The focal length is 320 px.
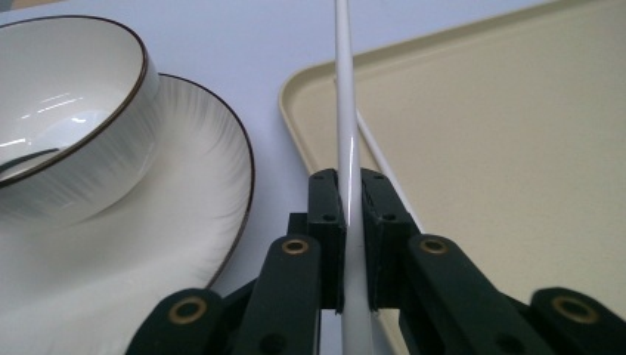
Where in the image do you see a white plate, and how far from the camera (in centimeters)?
(185, 200), 17.8 centimeters

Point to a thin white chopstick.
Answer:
(343, 111)

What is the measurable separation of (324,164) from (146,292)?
114 millimetres

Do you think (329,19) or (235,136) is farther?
(329,19)

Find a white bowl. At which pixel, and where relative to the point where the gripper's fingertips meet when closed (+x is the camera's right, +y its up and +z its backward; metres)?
(67, 111), offset (-0.149, 0.045, -0.066)

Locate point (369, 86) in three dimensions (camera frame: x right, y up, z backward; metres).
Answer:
(0.041, 0.066, -0.233)

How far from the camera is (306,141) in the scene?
204 millimetres

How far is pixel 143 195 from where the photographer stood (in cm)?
18.1

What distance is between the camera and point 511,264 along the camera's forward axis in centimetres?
15.8

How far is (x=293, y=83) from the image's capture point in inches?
8.83

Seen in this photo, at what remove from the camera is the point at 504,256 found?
16.0 centimetres

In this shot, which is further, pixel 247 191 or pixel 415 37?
pixel 415 37

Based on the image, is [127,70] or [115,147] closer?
[115,147]

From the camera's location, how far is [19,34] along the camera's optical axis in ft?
0.54

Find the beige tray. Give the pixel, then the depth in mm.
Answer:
(502, 139), 202 mm

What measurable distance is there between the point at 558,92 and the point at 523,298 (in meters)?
0.16

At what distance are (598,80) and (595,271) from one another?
154mm

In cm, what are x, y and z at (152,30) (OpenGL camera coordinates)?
(-14.4, 13.2, -28.6)

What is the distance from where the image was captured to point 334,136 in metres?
0.21

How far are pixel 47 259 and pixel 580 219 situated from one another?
11.00 inches

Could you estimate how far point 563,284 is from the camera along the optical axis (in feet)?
0.50
